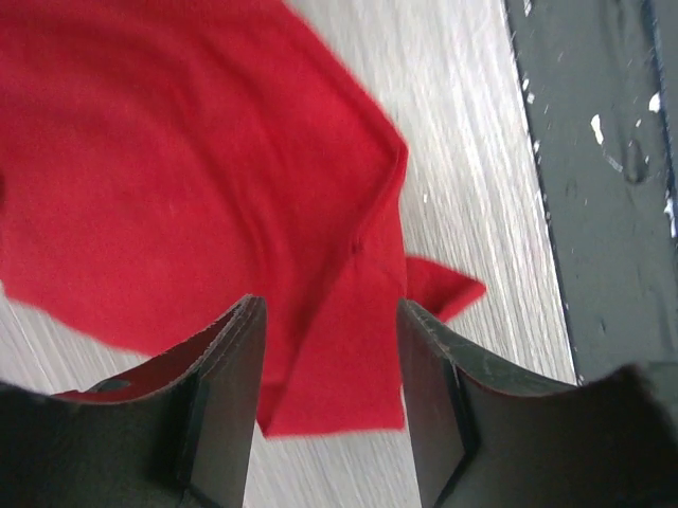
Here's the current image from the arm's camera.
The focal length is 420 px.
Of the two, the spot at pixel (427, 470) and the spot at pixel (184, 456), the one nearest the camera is the spot at pixel (184, 456).
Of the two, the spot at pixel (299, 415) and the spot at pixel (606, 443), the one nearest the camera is the spot at pixel (606, 443).
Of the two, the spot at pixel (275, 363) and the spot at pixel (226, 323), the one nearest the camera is the spot at pixel (226, 323).
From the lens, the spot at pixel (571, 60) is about 19.8 cm away.
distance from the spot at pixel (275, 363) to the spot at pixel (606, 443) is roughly 21.0 cm
